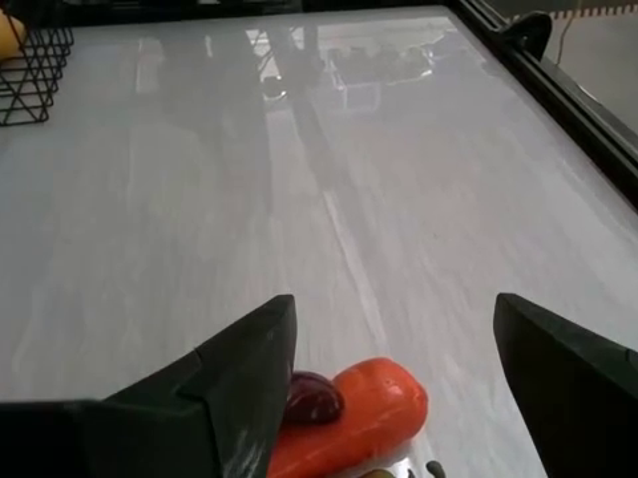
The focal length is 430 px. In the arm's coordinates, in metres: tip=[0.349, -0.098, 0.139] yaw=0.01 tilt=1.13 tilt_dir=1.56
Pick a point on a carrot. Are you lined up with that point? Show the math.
Carrot: at (358, 406)
Where the gripper would land if lowered vertically: (368, 466)
Offset right in the image ≈ -0.006 m
Offset up in the image ≈ 0.020 m
Image right, in the arm's axes = (cos(yaw), sin(yaw)) = (cos(0.01), sin(0.01)) = (1.000, 0.010)
Image up, in the arm's axes = (-sin(yaw), cos(yaw)) = (-0.010, 1.000)
Move = offset right × image right + offset up × image up = -0.006 × (1.000, 0.010) + 0.020 × (-0.010, 1.000) = (-0.006, 0.020) m
New position = tip + move = (0.349, -0.098) + (-0.006, 0.020) = (0.343, -0.078) m
Length of the move = √((-0.006)² + 0.020²) = 0.021 m
Lined up (within 0.02 m)? 0.021 ≥ 0.02, so no
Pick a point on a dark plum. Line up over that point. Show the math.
Dark plum: at (313, 396)
Where the gripper would land if lowered vertically: (368, 466)
Offset right in the image ≈ -0.026 m
Offset up in the image ≈ 0.018 m
Image right, in the arm's axes = (cos(yaw), sin(yaw)) = (cos(0.01), sin(0.01)) = (1.000, 0.010)
Image up, in the arm's axes = (-sin(yaw), cos(yaw)) = (-0.010, 1.000)
Move = offset right × image right + offset up × image up = -0.026 × (1.000, 0.010) + 0.018 × (-0.010, 1.000) = (-0.026, 0.018) m
New position = tip + move = (0.349, -0.098) + (-0.026, 0.018) = (0.323, -0.080) m
Length of the move = √((-0.026)² + 0.018²) = 0.032 m
Lined up before the move (within 0.02 m)? 0.032 ≥ 0.02, so no
